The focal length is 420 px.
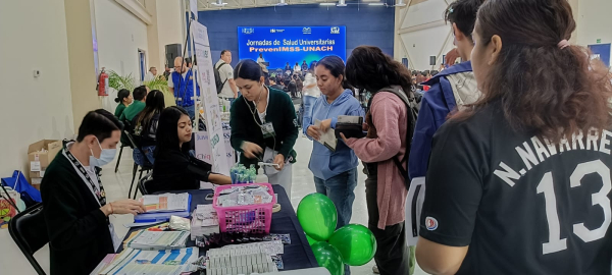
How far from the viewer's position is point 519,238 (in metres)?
0.85

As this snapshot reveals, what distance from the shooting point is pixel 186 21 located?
3521 millimetres

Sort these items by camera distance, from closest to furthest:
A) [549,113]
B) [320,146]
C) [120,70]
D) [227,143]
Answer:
1. [549,113]
2. [320,146]
3. [227,143]
4. [120,70]

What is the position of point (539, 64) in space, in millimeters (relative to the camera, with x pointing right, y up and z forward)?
(452, 142, 812)

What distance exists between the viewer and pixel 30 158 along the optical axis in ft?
10.9

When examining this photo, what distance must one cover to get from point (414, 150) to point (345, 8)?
1797 cm

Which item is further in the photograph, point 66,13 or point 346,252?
point 66,13

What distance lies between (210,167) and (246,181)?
563 millimetres

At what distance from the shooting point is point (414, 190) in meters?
1.17

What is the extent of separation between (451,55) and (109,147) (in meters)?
1.64

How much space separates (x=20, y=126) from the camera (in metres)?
3.26

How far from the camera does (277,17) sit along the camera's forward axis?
18.3 metres

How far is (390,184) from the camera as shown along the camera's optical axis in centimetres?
210

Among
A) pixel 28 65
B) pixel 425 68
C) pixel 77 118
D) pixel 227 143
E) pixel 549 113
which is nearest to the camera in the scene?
pixel 549 113

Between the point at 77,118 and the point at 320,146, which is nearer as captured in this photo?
the point at 320,146

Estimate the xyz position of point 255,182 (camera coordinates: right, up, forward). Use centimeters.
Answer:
(-27, -24, 223)

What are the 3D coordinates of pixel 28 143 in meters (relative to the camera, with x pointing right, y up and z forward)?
(-2.24, -0.05, 3.37)

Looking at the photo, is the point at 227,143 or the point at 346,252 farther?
the point at 227,143

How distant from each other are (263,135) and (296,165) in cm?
364

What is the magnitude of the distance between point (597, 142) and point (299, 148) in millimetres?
7156

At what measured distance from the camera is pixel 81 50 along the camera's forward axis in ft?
16.9

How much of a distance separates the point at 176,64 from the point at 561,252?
7.12 metres

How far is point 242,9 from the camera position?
18047 mm
